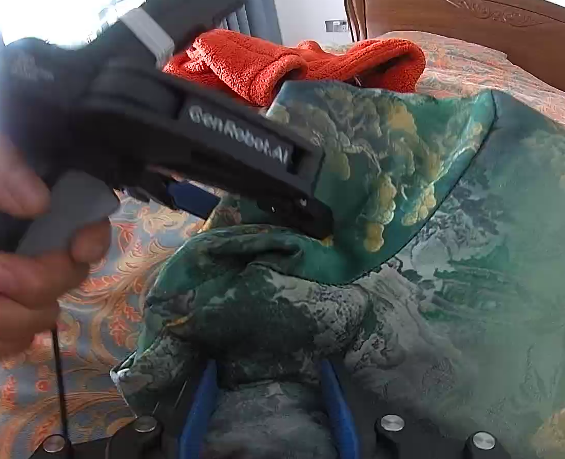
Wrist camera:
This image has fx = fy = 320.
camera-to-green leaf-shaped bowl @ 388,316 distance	no green leaf-shaped bowl in view
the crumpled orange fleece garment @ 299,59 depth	20.6 inches
